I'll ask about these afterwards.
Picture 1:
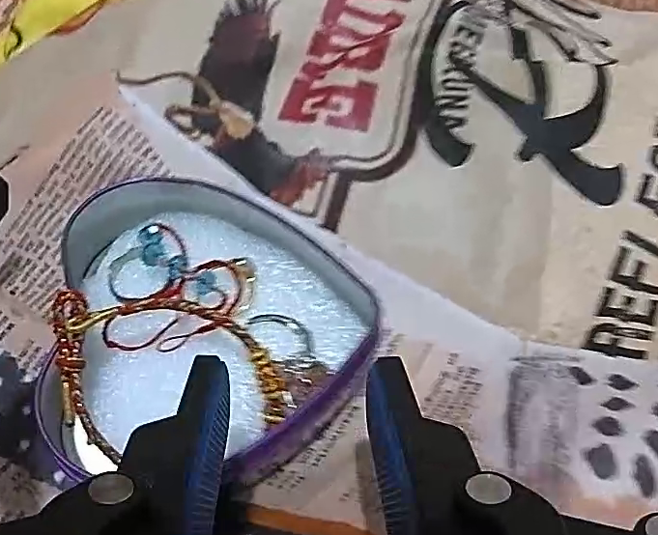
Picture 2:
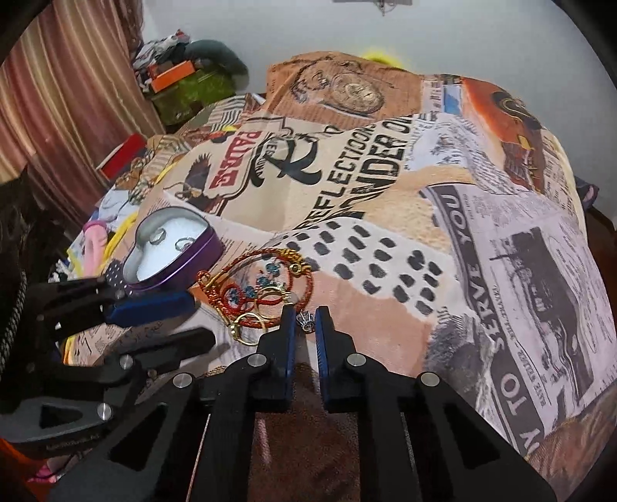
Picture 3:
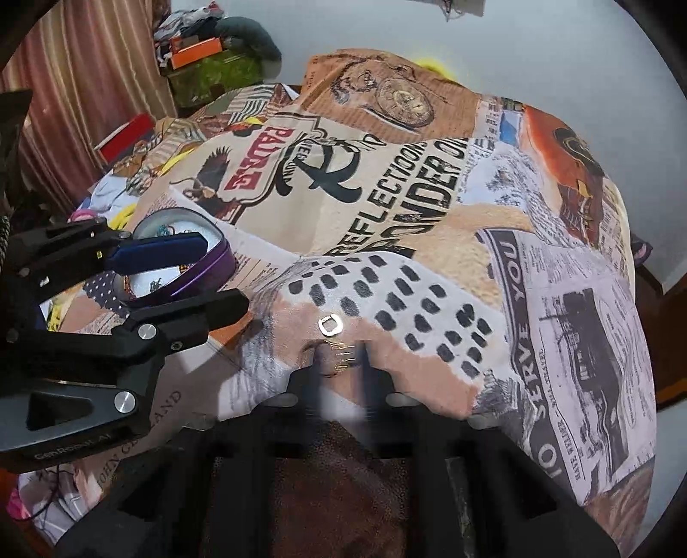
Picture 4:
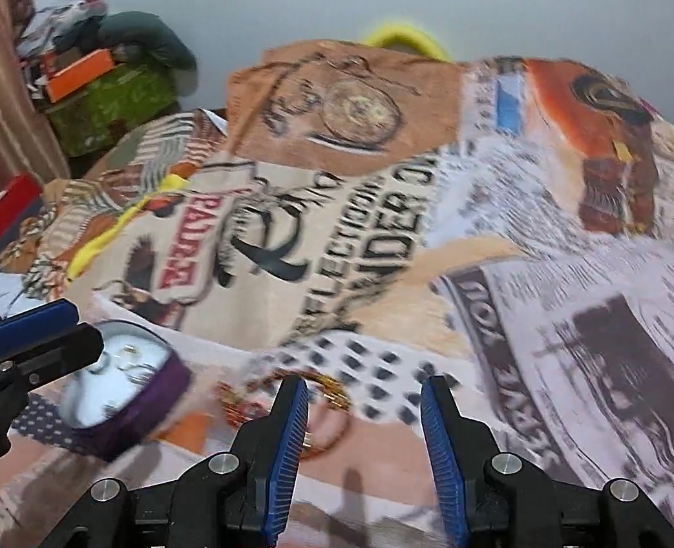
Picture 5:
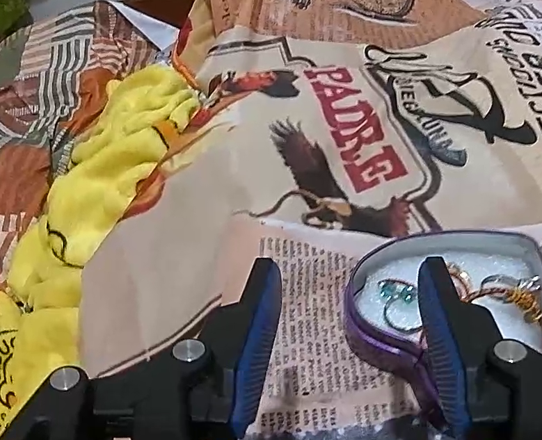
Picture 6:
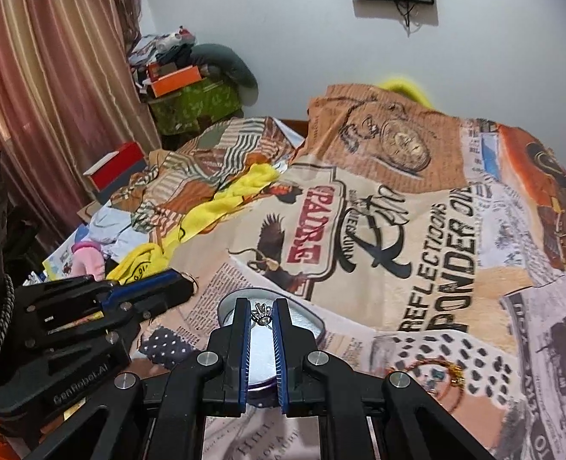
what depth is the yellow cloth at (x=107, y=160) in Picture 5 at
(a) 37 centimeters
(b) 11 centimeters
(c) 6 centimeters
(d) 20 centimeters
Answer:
(a)
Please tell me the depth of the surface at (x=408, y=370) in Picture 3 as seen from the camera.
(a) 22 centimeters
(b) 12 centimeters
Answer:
(b)
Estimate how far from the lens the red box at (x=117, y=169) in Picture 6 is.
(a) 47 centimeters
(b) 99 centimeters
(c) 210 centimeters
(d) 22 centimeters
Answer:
(b)
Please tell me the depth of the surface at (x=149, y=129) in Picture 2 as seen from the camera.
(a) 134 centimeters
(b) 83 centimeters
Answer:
(a)
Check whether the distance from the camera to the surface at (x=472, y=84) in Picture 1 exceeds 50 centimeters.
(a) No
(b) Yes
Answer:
(a)
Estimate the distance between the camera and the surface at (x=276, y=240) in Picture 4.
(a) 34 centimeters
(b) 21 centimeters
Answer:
(a)
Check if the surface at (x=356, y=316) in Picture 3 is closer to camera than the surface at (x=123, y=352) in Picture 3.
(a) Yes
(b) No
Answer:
(b)
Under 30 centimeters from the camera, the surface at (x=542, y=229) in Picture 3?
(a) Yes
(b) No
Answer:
(a)
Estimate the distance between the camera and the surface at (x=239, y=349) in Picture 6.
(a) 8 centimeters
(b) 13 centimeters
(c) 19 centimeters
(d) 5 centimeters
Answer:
(a)
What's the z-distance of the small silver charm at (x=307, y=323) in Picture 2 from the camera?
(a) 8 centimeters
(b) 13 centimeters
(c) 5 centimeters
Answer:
(b)
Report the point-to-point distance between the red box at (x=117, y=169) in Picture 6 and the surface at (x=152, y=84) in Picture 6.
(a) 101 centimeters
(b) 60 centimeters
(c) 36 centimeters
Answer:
(b)
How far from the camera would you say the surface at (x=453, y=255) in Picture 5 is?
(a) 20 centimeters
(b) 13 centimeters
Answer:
(a)
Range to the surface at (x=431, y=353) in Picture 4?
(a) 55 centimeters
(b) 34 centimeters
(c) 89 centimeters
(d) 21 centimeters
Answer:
(d)
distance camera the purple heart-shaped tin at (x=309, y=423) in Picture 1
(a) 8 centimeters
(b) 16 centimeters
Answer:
(b)
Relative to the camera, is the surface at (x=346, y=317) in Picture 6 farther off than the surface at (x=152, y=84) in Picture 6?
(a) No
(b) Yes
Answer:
(a)
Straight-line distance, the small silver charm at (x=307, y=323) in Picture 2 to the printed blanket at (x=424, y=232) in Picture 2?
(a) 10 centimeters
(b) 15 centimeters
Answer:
(a)
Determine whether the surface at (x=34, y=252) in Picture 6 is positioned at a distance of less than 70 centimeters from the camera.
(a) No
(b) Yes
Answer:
(a)
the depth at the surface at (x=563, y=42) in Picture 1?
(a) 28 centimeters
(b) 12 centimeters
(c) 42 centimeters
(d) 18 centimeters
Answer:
(a)
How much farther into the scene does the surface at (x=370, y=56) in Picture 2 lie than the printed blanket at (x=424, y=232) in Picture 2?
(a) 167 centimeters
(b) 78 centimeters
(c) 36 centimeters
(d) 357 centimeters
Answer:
(b)
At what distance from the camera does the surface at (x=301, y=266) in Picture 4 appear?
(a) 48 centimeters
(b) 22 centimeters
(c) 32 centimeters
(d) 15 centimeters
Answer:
(c)
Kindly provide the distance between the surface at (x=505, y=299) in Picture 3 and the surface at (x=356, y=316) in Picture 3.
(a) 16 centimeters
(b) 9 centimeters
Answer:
(b)
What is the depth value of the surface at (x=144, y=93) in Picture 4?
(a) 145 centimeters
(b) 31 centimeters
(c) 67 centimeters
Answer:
(a)
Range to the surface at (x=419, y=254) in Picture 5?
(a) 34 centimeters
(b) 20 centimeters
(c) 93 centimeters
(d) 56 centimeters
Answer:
(b)
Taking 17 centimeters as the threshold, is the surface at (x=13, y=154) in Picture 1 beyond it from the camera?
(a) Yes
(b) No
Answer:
(a)
